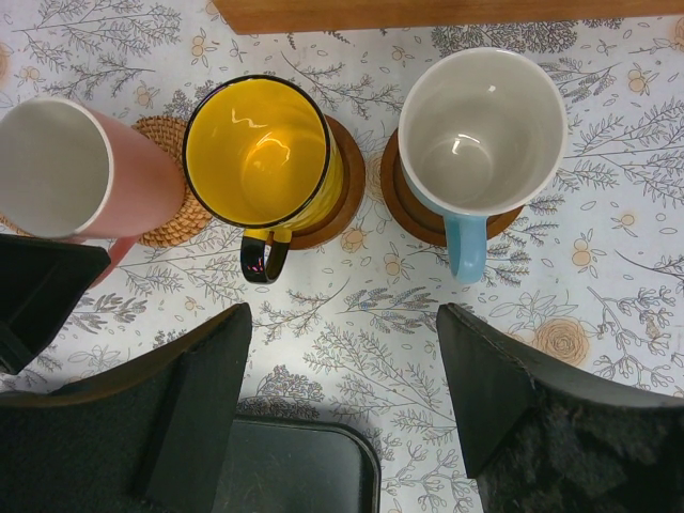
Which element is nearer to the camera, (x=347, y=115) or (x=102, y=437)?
(x=102, y=437)

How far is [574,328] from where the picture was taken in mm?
307

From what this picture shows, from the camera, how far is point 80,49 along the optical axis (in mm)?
352

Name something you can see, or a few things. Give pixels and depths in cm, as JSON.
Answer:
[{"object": "woven coaster", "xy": [162, 137], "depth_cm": 34.2}, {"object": "blue cup", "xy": [482, 128], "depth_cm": 28.1}, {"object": "dark coaster", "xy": [344, 192], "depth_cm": 31.3}]

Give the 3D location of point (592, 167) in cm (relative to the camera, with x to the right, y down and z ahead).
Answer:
(18.1, -6.9, 30.3)

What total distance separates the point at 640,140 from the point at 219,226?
0.324 meters

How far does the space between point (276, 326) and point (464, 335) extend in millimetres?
237

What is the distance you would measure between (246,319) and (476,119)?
0.207 metres

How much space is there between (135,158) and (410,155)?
0.554ft

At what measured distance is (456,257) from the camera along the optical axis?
0.824 ft

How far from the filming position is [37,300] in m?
0.210

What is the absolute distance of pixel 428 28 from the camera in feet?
1.036

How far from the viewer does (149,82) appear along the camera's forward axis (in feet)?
1.132

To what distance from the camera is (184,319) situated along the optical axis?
346 mm

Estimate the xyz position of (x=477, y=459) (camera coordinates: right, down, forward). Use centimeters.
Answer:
(3.4, 5.1, 10.7)

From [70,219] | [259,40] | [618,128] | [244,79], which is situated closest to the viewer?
[244,79]

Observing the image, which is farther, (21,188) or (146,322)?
(146,322)

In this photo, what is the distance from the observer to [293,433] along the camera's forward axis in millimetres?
335
